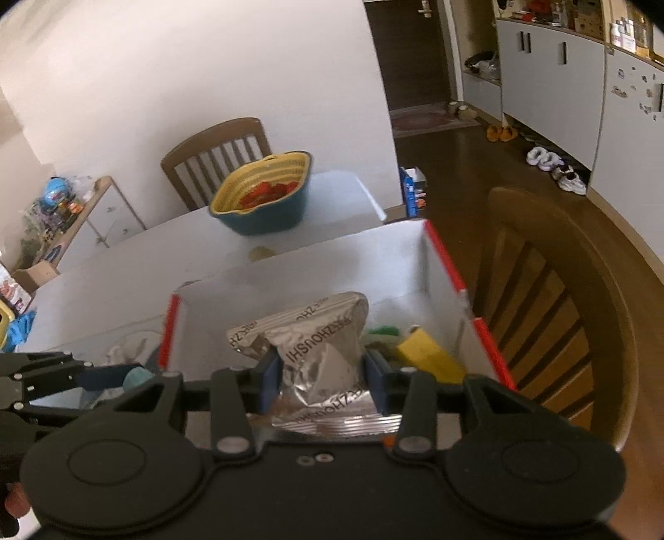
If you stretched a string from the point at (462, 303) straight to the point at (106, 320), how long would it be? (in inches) 24.2 inches
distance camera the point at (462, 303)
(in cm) 22.8 centimeters
